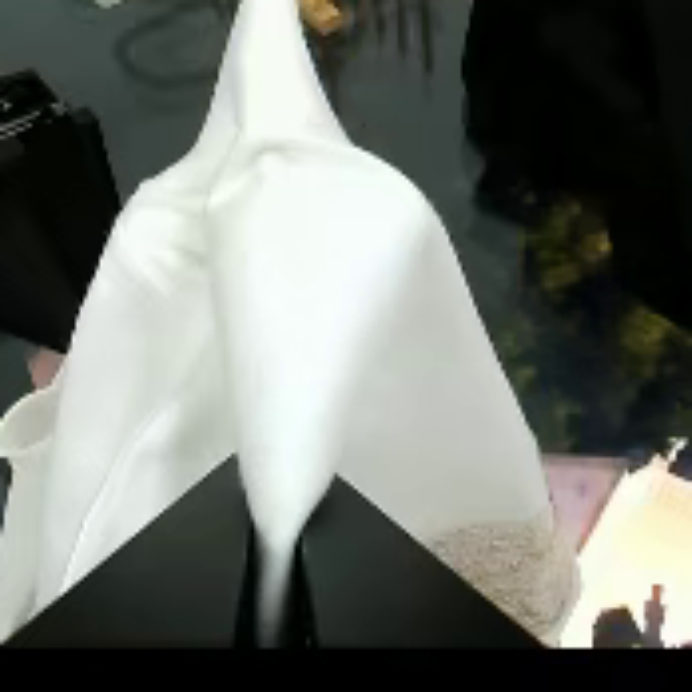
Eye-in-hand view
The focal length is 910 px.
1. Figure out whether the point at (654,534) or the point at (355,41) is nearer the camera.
the point at (654,534)
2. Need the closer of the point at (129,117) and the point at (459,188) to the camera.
the point at (459,188)
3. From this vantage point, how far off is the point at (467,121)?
0.673m
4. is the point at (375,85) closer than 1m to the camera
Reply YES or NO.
YES
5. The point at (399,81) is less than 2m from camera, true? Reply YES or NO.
YES
